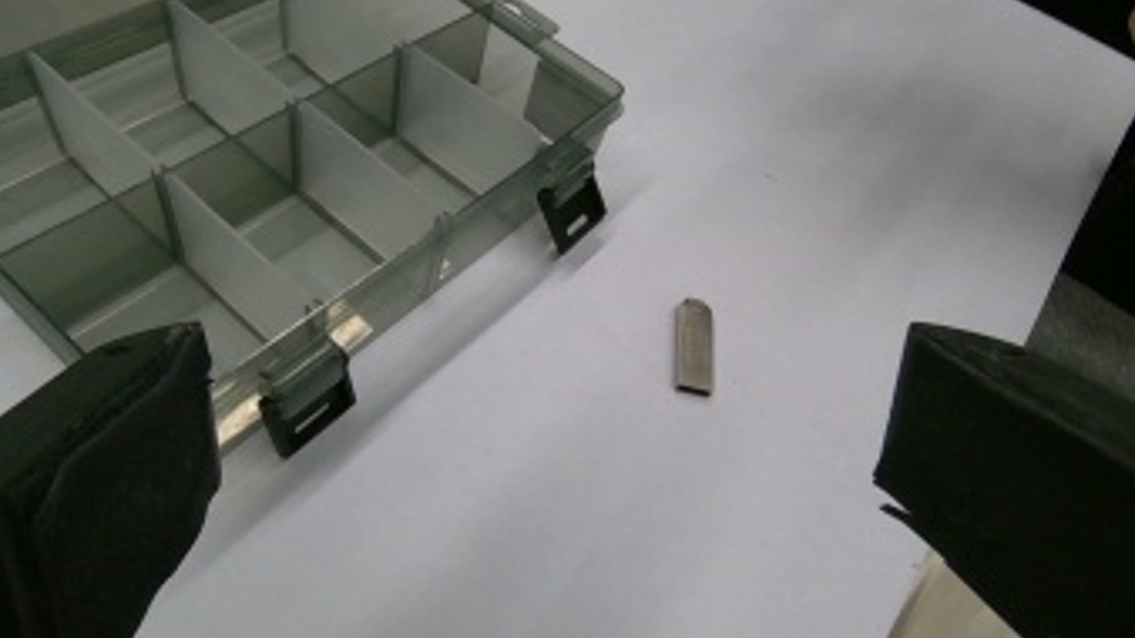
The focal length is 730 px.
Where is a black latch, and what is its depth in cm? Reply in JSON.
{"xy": [307, 394], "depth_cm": 19.4}
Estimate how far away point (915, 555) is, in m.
0.231
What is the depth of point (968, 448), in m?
0.080
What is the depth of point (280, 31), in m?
0.289
